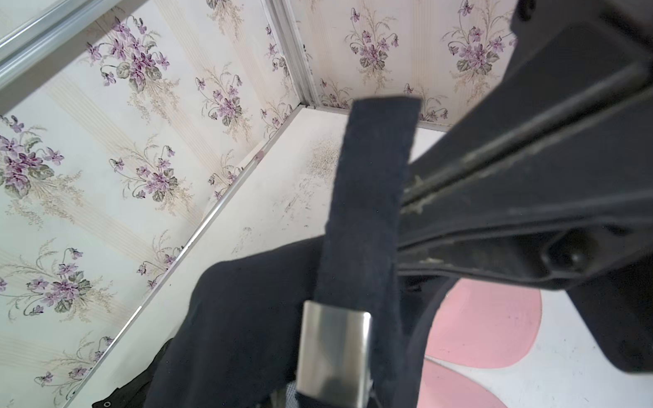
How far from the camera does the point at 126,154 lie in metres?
0.493

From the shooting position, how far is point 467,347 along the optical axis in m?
0.360

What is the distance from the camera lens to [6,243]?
387mm

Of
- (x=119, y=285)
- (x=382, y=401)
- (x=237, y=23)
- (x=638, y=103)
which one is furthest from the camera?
(x=237, y=23)

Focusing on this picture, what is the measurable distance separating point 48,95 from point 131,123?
0.113 m

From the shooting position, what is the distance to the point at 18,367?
424 mm

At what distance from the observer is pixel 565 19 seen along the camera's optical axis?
7.7 centimetres

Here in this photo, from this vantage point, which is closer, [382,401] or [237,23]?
[382,401]

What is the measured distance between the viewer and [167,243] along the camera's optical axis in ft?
1.952

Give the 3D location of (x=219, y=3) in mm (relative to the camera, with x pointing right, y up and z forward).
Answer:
(-213, 371, 557)

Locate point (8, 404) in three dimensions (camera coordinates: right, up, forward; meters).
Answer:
(-0.521, -0.308, 0.422)

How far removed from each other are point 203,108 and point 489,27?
556 mm

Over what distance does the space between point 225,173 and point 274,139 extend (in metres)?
0.152

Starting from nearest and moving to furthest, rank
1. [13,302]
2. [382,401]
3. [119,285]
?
[382,401] → [13,302] → [119,285]

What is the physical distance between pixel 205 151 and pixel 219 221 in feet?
0.496

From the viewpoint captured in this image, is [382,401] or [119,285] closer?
[382,401]

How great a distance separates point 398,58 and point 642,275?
628mm

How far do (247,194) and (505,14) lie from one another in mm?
566

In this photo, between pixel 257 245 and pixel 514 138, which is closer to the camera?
pixel 514 138

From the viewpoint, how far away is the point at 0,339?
0.400 meters

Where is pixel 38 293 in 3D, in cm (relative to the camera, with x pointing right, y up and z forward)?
(-46.9, -13.6, 42.9)

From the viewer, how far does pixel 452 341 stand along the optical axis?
0.365 m

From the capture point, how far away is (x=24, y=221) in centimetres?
39.8
